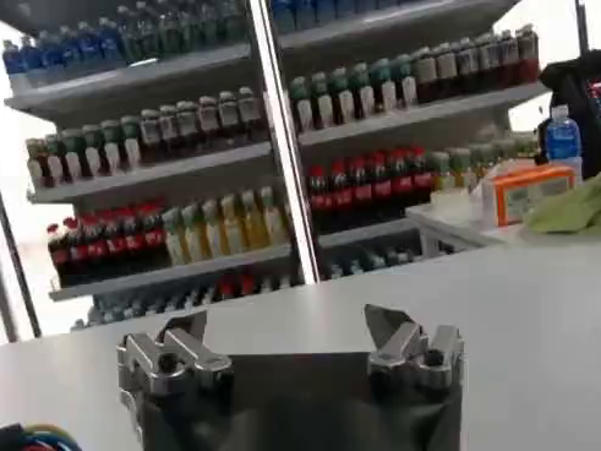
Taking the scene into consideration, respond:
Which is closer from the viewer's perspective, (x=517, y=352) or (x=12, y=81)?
(x=517, y=352)

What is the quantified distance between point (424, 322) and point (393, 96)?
1.12m

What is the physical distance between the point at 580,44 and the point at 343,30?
2.401 ft

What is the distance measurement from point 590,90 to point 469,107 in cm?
78.8

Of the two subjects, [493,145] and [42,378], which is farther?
[493,145]

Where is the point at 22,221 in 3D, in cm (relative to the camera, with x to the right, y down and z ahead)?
(-143.2, -2.3, 199.2)

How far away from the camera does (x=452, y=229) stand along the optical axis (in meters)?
0.93

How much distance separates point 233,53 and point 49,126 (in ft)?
3.68

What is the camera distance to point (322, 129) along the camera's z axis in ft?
4.62

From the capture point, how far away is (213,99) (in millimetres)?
1424

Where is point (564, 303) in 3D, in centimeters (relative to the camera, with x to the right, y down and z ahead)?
(28.2, 8.3, 44.5)

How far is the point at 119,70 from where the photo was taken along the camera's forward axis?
53.71 inches

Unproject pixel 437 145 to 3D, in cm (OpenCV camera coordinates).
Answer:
(56.6, -33.2, 172.2)

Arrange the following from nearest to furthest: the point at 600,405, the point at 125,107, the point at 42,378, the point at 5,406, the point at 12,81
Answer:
the point at 600,405
the point at 5,406
the point at 42,378
the point at 12,81
the point at 125,107

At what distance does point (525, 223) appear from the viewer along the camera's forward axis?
727mm

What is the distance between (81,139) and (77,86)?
0.18 m

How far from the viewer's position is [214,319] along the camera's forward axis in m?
0.59

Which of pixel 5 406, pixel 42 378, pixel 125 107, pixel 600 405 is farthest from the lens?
pixel 125 107

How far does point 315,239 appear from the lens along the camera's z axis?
1327 mm

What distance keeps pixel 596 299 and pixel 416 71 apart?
1.15 meters

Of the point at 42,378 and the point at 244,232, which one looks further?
the point at 244,232

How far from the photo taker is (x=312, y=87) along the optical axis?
142.3 cm

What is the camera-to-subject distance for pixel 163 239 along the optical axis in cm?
141.6
